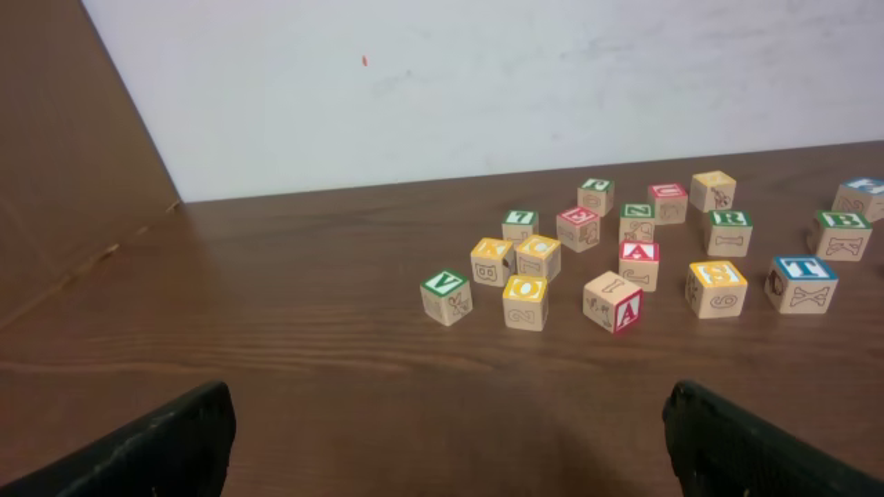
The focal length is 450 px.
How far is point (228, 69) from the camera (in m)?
0.59
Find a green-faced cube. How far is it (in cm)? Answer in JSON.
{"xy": [446, 296], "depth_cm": 35.2}
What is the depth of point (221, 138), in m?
0.65
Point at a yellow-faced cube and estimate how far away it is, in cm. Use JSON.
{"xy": [526, 308], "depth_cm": 33.6}
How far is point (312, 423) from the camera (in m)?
0.30
